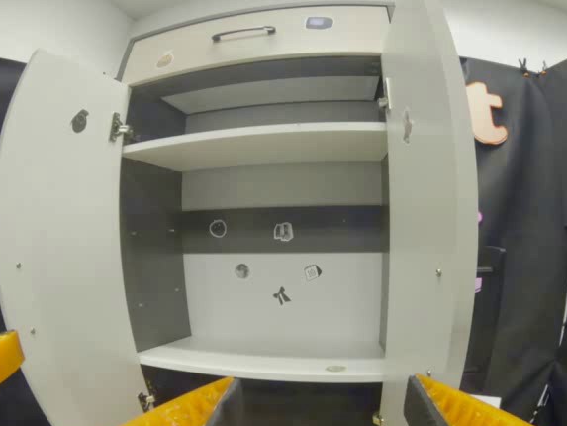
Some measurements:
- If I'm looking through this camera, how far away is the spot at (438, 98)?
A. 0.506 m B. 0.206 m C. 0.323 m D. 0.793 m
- B
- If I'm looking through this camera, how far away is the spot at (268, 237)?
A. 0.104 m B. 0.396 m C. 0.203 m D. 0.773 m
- D
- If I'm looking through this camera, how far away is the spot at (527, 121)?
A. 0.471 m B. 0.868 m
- B
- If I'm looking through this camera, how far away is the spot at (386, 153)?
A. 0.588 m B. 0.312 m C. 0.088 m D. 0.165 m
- A
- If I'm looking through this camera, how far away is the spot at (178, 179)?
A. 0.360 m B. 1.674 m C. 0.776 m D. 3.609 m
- C
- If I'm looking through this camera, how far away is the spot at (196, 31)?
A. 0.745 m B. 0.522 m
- B
